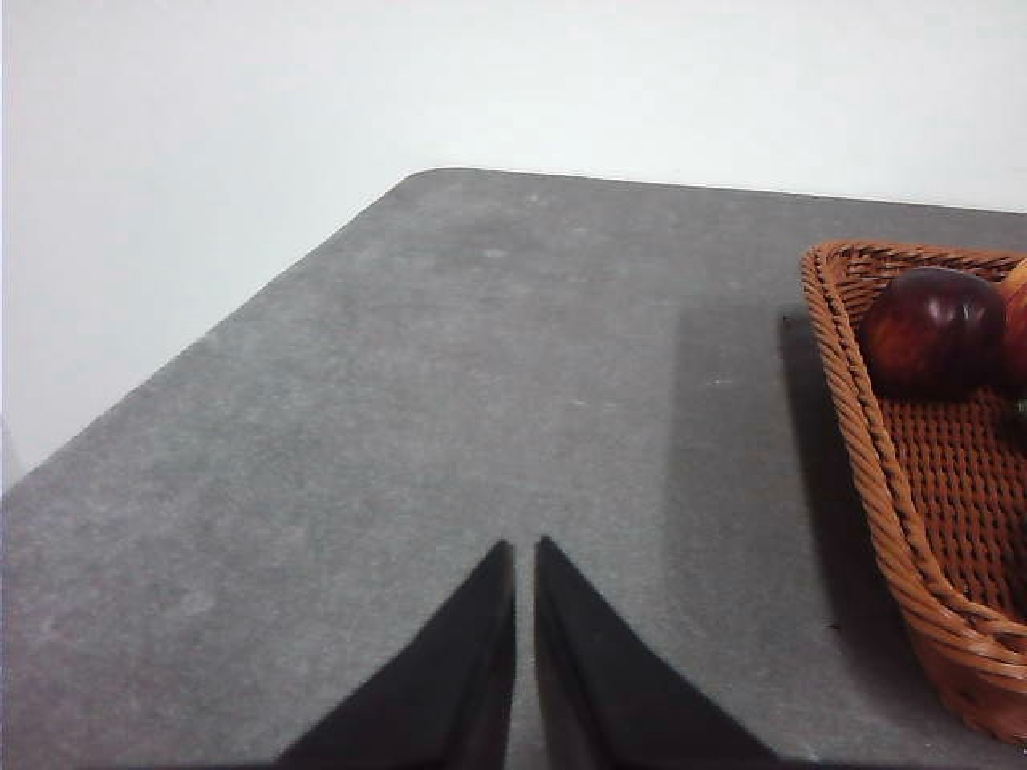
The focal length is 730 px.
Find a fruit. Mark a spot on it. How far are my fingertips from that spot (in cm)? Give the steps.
Where the fingertips would meet: pixel (531, 561), depth ≈ 12.3 cm
Fruit: pixel (933, 328), depth ≈ 33.5 cm
Forward = object depth − fingertip depth = 33.5 − 12.3 = 21.2 cm
Right of the fingertips ≈ 18.5 cm
Down from the fingertips ≈ -5.6 cm
Distance = √(forward² + right² + down²) = √(21.2² + 18.5² + (-5.6)²) = 28.7 cm
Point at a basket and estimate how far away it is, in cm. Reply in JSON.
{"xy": [939, 469], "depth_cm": 32.0}
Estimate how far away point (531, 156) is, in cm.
71.5
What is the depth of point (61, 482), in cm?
31.3
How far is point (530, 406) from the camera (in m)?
0.373
